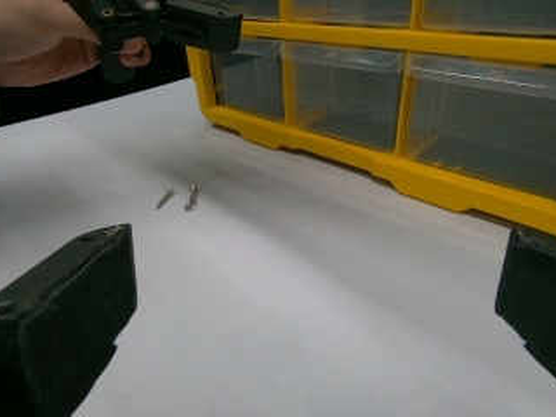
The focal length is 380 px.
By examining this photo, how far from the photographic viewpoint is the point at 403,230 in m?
0.262

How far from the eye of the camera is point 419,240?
25.1cm

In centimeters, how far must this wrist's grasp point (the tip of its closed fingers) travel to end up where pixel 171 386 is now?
11.6

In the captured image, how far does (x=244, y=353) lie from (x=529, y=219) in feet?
0.653

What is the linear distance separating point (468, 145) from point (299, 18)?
170 millimetres

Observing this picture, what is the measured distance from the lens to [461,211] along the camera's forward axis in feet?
0.894

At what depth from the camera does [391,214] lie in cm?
27.9

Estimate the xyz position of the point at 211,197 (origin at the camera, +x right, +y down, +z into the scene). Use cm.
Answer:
(-5.7, -1.0, 32.1)

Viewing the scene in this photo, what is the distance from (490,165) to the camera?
259mm

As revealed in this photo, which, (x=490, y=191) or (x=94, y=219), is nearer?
(x=490, y=191)

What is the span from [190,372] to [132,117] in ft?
1.379

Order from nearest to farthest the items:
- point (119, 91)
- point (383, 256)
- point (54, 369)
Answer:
point (54, 369) → point (383, 256) → point (119, 91)

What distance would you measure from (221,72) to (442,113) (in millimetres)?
249

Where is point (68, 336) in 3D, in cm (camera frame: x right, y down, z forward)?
(-3.6, 2.2, 6.4)

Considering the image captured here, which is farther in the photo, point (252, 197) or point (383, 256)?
point (252, 197)

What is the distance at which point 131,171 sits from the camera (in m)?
0.376

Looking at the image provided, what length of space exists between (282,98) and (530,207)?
23.0 cm

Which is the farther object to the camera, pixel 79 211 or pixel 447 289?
pixel 79 211

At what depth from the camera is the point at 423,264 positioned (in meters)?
0.232

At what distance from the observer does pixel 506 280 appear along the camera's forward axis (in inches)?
3.56

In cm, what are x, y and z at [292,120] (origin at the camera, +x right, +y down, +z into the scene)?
(1.4, -8.6, 37.2)

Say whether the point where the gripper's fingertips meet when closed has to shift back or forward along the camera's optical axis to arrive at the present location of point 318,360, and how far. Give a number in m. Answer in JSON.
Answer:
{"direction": "forward", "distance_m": 0.069}

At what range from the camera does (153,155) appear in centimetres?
40.2

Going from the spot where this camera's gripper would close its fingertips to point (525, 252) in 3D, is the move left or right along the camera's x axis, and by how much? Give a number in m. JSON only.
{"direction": "right", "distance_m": 0.047}

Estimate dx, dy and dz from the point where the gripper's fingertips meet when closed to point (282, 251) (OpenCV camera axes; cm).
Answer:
(-0.6, 2.2, 14.1)

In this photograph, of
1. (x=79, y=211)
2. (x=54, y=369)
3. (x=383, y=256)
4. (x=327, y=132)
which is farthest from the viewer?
(x=327, y=132)

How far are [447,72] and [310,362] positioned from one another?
0.636 feet
